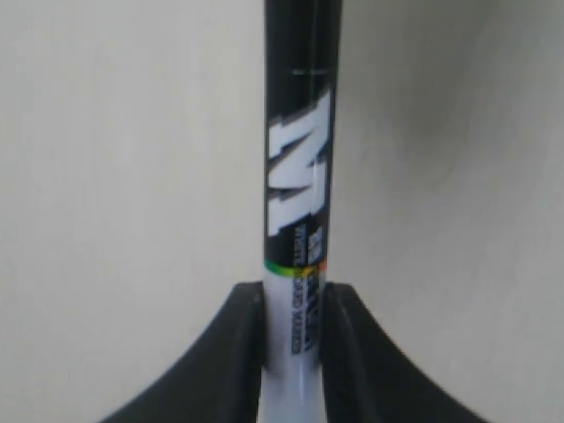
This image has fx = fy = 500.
**Q: distance between the surface at (293, 294) and the surface at (327, 117)? Roughly is fine.**
~4 cm

**Estimate how far from the lens the marker seen at (297, 180) is. Roughly is fine.**
~9 cm

**Relative to the camera, is the surface at (63, 312) nearer than the surface at (327, 117)? Write 1 for yes and 0 for no.**
0

**Compute the depth of the surface at (313, 405) in camera coordinates. Roughly is fine.**
~12 cm

